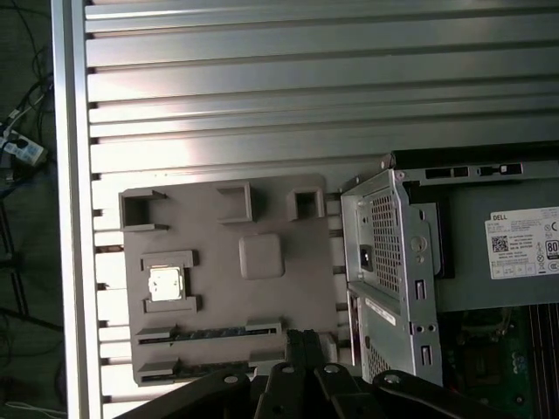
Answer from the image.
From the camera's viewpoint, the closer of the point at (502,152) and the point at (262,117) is the point at (502,152).
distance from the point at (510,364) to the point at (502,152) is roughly 26.2 centimeters
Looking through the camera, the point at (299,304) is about 36.6 centimeters away.
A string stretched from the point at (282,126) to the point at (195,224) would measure 14.4 centimeters.
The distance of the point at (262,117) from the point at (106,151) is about 17.5 centimeters.
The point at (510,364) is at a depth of 35.4 centimeters.
